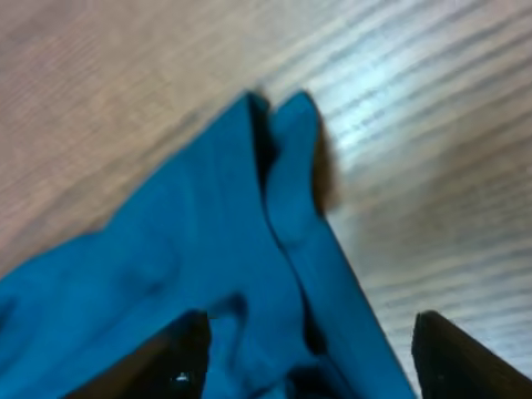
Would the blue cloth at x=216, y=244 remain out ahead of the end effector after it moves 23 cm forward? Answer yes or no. no
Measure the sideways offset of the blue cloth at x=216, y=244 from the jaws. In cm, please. 5.3 cm left
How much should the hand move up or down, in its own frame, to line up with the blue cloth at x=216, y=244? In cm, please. 3.6 cm down
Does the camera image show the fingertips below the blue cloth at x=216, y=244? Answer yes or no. yes
